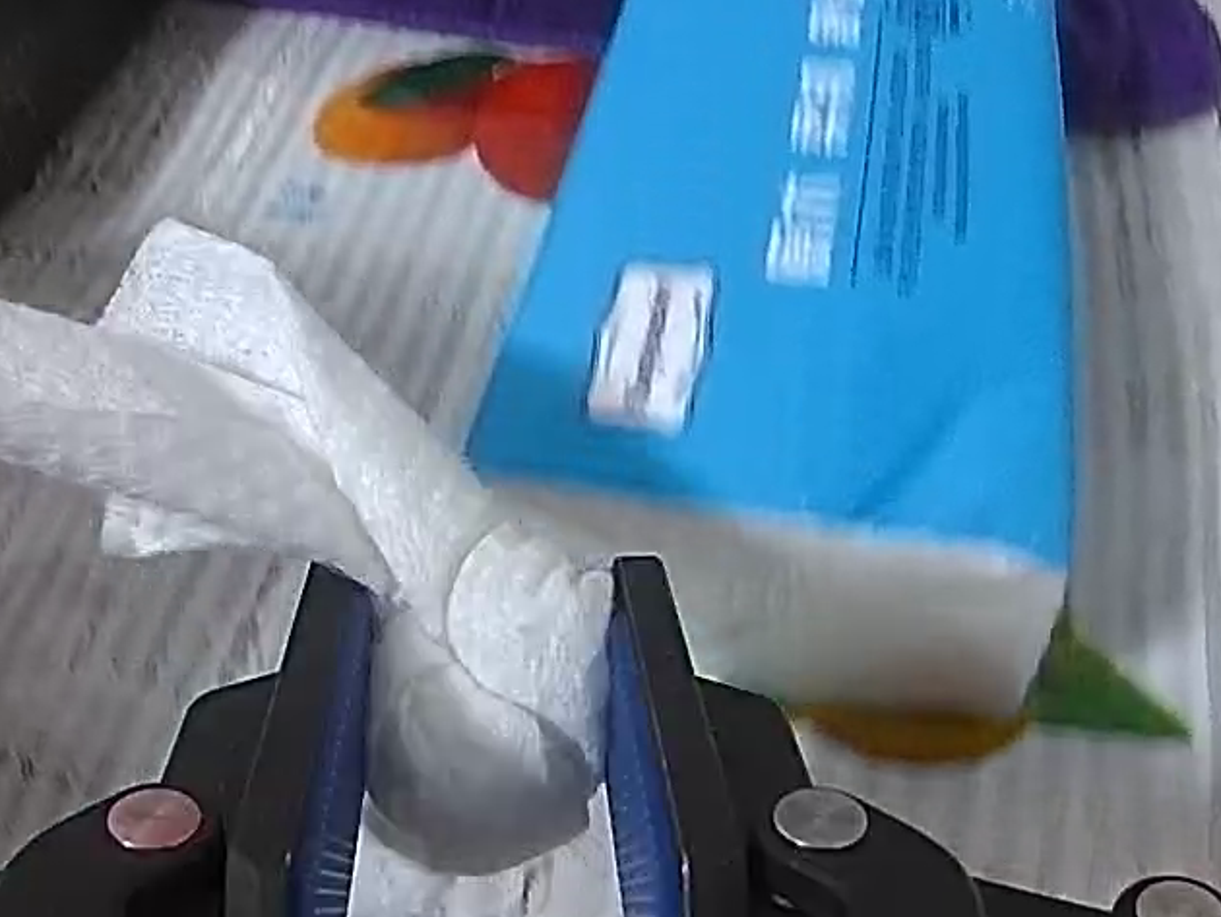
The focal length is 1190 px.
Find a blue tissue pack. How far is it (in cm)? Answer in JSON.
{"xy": [813, 229], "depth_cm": 17.7}
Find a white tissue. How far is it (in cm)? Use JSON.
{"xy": [233, 408], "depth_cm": 12.3}
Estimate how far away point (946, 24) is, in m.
0.204
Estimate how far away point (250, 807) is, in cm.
7.7
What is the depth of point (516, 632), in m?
0.107
